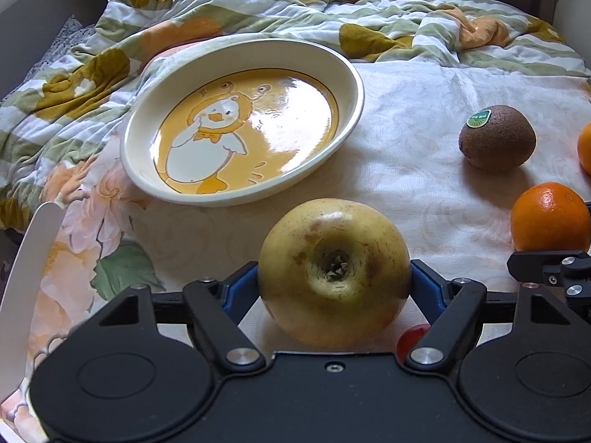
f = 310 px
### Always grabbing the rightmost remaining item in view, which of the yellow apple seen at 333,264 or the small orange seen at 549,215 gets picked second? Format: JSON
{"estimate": "the yellow apple"}

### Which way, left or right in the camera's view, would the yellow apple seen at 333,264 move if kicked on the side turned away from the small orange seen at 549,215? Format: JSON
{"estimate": "right"}

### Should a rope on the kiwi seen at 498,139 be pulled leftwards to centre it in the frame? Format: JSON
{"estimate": "yes"}

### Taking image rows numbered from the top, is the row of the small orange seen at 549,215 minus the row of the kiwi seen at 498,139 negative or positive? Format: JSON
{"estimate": "positive"}

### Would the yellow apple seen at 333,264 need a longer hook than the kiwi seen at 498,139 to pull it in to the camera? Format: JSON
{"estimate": "no"}

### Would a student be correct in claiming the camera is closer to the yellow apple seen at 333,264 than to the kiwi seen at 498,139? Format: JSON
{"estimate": "yes"}

